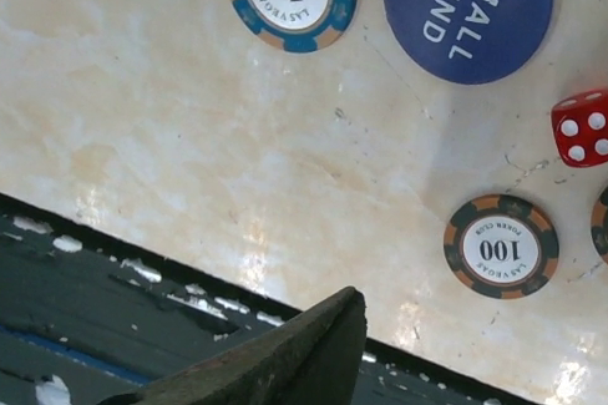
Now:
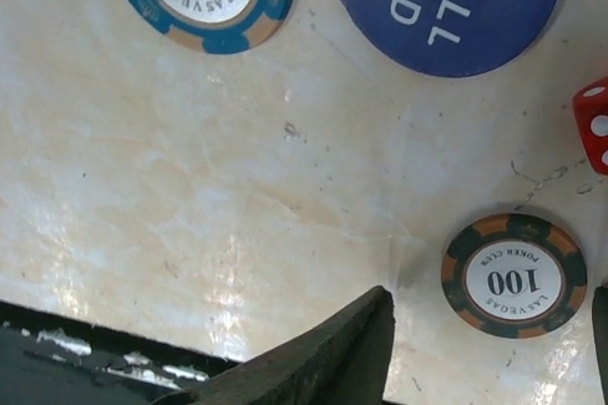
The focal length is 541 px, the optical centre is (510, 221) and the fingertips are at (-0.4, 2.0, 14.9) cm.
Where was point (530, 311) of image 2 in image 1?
[512, 276]
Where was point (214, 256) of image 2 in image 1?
[268, 208]
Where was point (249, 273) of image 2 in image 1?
[294, 225]
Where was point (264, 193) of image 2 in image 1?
[313, 162]
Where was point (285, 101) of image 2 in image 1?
[338, 92]
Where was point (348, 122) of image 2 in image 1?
[383, 112]
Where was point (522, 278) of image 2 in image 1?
[507, 248]
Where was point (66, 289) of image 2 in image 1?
[150, 226]
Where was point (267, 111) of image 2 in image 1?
[323, 98]
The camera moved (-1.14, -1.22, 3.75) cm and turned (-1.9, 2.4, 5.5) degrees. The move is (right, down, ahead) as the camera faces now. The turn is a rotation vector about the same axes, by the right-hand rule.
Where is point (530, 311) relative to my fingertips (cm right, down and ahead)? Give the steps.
Same point in image 1: (512, 276)
Lens distortion: small
With the camera's turn undone = (512, 276) rotated by (1.9, -2.4, -5.5) degrees = (494, 259)
Parallax in y = 259 − 311 = -52 px
Pixels from centre = 259 − 221 = 38 px
Depth = (focal length × move down − pixels from centre × move ahead) ÷ parallax = (541 × (-1.22) − 38 × 3.75) ÷ (-52) = (-660.02 − 142.5) ÷ (-52) = -802.52 ÷ (-52) = 15.4 cm
Right of the camera = (x − centre x) × depth ÷ focal length = (530 − 510) × 15.4 ÷ 541 = 0.6 cm
Down from the camera = (y − centre y) × depth ÷ focal length = (311 − 221) × 15.4 ÷ 541 = 2.6 cm
From the fingertips = (right, down, depth) − fingertips = (0.6, 2.6, 15.4) − (-0.4, 2.0, 14.9) = (1.0, 0.6, 0.5) cm
Would closing now pinch that exact spot? yes
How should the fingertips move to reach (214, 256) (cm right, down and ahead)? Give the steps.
Same point in image 1: (268, 208)
Lens distortion: small
With the camera's turn undone = (268, 208) rotated by (1.9, -2.4, -5.5) degrees = (239, 214)
Parallax in y = 214 − 256 = -42 px
Pixels from centre = 214 − 221 = -7 px
Depth = (focal length × move down − pixels from centre × move ahead) ÷ parallax = (541 × (-1.22) − (-7) × 3.75) ÷ (-42) = (-660.02 − (-26.25)) ÷ (-42) = -633.77 ÷ (-42) = 15.1 cm
Right of the camera = (x − centre x) × depth ÷ focal length = (214 − 510) × 15.1 ÷ 541 = -8.3 cm
Down from the camera = (y − centre y) × depth ÷ focal length = (256 − 221) × 15.1 ÷ 541 = 1.0 cm
From the fingertips = (right, down, depth) − fingertips = (-8.3, 1.0, 15.1) − (-0.4, 2.0, 14.9) = (-7.9, -1.0, 0.2) cm
Would closing now pinch that exact spot? no
